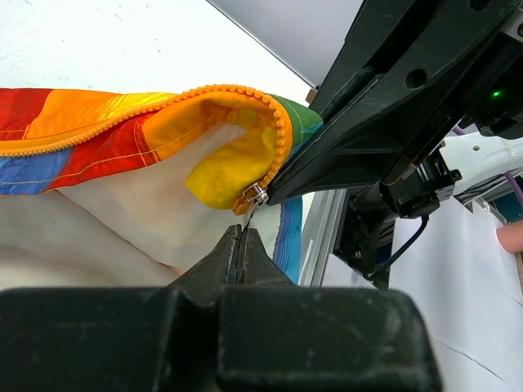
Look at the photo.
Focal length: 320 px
<question>Please indicate whether the robot's gripper is to the left or right of the curled orange zipper teeth seen at <205, 91> in the image.</question>
<answer>right</answer>
<question>In a straight line, is the zipper slider seen at <254, 195> within 5 cm of where the gripper's fingertips are?</question>
<answer>yep</answer>
<question>To be placed on the zipper slider seen at <254, 195>, does the curled orange zipper teeth seen at <205, 91> have to go down or up in the frame?</question>
<answer>down</answer>
